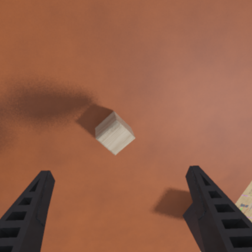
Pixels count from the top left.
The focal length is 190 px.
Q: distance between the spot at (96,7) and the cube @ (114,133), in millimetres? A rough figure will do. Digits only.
102

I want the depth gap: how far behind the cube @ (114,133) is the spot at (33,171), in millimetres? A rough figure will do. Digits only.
32

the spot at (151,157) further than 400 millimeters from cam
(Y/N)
N.

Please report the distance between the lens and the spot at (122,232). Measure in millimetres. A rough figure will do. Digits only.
262

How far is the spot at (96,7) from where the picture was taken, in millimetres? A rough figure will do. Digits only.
152

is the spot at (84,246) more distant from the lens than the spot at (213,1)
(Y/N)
Y.

